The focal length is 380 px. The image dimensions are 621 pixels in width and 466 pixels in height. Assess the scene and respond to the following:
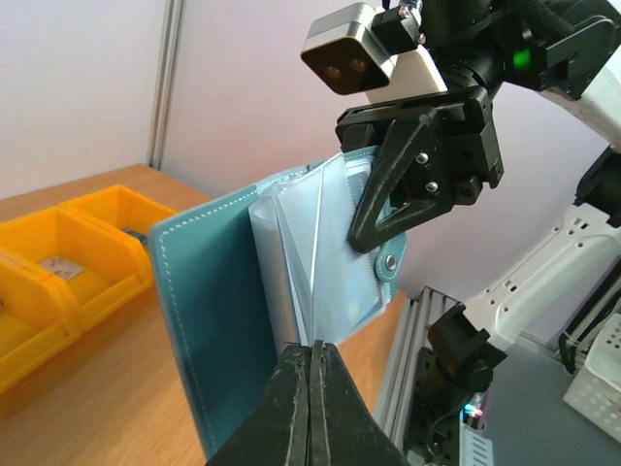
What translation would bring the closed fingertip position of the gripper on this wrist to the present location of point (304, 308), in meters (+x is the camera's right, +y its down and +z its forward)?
(-0.002, -0.001, 0.063)

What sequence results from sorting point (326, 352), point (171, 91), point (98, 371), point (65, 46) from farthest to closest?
1. point (171, 91)
2. point (65, 46)
3. point (98, 371)
4. point (326, 352)

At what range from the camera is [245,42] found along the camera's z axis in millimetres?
778

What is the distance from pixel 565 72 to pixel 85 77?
0.75 m

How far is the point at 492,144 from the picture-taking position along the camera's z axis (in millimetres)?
216

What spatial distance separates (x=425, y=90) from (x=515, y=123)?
0.53 metres

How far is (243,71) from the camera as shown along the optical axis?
802mm

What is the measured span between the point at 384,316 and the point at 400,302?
0.07 metres

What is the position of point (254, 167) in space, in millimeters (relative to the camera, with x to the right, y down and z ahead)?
(-121, -143, 871)

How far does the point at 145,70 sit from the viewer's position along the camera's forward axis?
0.81 meters

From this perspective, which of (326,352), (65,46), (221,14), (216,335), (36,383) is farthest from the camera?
(221,14)

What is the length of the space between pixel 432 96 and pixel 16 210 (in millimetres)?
704

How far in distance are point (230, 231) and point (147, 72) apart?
81.9 cm

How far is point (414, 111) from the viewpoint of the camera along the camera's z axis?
215 mm

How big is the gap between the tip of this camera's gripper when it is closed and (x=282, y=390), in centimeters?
2.9

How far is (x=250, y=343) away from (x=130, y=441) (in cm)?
32.0

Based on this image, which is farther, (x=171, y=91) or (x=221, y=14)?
(x=171, y=91)

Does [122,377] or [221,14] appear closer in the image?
[122,377]

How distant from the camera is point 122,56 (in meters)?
0.75

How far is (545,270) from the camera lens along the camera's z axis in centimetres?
44.0

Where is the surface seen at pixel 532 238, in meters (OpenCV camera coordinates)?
(0.427, 0.016, 0.717)

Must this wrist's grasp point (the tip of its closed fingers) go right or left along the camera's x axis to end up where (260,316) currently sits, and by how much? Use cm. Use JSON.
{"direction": "left", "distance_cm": 2.1}

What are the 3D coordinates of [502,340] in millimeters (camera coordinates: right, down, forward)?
(234, 132, 454)

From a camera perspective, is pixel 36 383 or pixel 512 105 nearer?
pixel 36 383

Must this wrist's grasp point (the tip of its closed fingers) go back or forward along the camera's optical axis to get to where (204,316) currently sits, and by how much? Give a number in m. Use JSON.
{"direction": "forward", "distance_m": 0.047}

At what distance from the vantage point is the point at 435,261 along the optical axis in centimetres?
80.4

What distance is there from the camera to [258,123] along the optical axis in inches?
32.74
